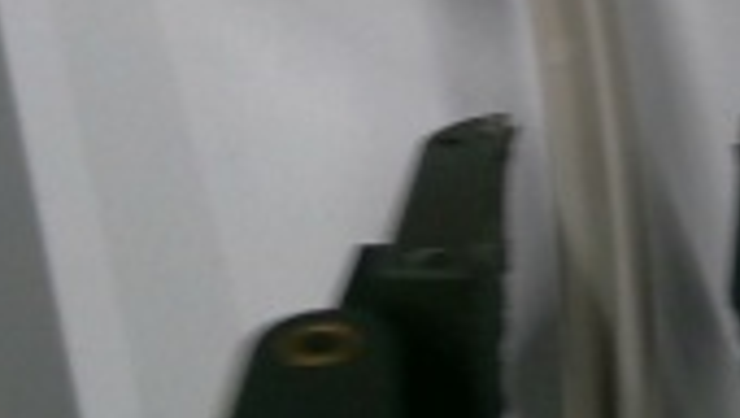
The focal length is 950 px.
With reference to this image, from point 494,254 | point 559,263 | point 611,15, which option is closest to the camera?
point 494,254

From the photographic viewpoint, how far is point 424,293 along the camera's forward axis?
0.072 m

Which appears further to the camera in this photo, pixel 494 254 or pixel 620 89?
pixel 620 89

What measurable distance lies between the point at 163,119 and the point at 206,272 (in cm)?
2.2

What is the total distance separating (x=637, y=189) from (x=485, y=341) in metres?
0.033

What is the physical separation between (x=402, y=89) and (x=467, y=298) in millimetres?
61

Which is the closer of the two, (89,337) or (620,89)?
(620,89)

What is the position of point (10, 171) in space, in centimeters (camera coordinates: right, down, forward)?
(-4.6, -0.5, 13.3)

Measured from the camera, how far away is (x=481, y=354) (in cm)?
7.3

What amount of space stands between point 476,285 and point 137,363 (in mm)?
64

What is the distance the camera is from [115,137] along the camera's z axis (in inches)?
5.21

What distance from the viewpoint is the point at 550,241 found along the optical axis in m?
0.101

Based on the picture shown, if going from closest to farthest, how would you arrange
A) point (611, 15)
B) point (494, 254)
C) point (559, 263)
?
point (494, 254) → point (559, 263) → point (611, 15)

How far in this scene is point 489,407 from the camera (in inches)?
2.95

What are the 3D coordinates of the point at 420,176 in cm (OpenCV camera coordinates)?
(0.5, -0.3, 8.7)

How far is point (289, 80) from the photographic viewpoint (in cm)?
13.1

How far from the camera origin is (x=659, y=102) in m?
0.121

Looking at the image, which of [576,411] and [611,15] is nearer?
[576,411]

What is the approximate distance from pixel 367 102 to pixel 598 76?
3.8 centimetres

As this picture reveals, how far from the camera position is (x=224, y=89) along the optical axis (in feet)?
0.433

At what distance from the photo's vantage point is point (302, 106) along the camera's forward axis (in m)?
0.129

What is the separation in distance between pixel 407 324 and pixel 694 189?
0.057m

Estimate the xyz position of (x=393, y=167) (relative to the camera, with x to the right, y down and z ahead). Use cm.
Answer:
(0.4, -0.5, 12.5)
